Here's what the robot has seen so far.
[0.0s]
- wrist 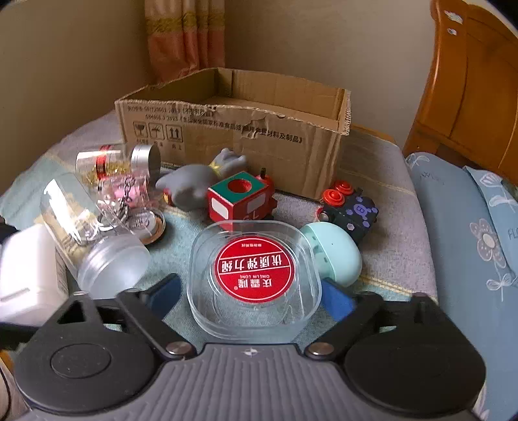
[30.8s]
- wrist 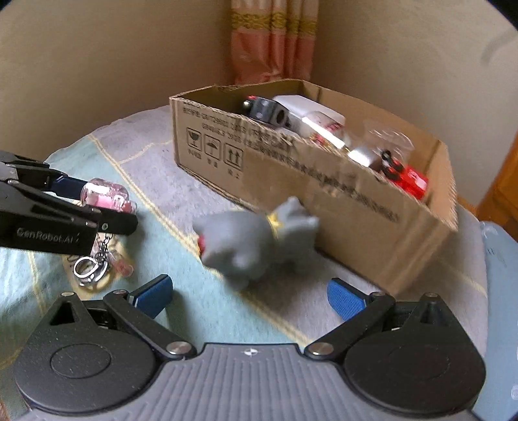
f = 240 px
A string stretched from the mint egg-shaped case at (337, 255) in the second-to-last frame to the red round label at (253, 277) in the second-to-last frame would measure 2.9in.
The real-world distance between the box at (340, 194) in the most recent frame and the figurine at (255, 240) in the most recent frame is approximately 2.4in.
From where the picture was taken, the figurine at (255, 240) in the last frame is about 5.4in away.
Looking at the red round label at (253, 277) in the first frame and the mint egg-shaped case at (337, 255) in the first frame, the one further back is the mint egg-shaped case.
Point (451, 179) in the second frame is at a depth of 5.8in.
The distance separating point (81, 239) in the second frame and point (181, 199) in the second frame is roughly 4.5in.
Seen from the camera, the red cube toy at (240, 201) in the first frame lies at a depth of 6.2in.
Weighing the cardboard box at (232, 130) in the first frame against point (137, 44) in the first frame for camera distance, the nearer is the cardboard box at (232, 130) in the first frame.
